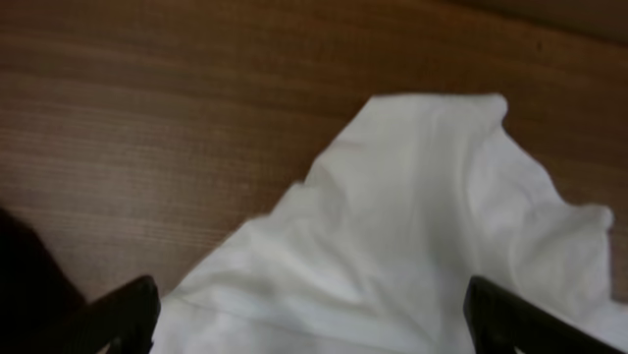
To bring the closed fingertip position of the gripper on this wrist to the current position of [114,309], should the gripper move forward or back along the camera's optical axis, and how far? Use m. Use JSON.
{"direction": "back", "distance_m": 0.021}

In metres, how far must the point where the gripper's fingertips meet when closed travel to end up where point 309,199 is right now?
0.092

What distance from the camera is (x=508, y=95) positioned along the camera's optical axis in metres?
0.216

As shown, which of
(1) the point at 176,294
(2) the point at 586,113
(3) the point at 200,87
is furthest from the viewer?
(2) the point at 586,113

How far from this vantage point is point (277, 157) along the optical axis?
18.8cm

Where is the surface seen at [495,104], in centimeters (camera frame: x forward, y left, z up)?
(21.0, -12.0, 4.9)

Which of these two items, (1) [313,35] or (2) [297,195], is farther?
(1) [313,35]

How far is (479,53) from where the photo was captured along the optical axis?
21.9cm

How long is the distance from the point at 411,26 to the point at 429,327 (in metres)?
0.192

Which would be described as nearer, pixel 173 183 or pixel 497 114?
pixel 173 183

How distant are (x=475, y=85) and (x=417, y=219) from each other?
0.102m

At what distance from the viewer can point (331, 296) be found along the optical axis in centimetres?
17.6

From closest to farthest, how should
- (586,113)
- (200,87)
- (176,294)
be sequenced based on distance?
(176,294) < (200,87) < (586,113)

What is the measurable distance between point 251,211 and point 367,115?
0.091 metres

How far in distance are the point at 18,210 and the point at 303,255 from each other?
0.500 feet

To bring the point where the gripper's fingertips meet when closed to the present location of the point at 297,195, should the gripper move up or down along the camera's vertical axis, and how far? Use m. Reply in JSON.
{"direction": "up", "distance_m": 0.024}

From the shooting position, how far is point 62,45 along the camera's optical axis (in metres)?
0.186

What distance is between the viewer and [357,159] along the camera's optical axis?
0.192 m

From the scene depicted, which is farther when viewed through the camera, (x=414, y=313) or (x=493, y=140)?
(x=493, y=140)

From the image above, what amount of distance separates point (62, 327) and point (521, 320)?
0.097m

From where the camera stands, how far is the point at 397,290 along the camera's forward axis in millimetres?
181

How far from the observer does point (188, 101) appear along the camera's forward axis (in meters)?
0.188

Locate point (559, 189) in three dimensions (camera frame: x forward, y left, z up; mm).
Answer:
(207, -161, -7)

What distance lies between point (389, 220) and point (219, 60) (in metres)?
0.142

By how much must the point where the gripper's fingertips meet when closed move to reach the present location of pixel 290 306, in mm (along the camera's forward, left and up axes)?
(77, 12, -36)

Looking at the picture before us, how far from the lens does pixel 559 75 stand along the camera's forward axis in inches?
8.81

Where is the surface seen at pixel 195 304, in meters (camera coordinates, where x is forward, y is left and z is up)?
(0.167, 0.063, -0.066)
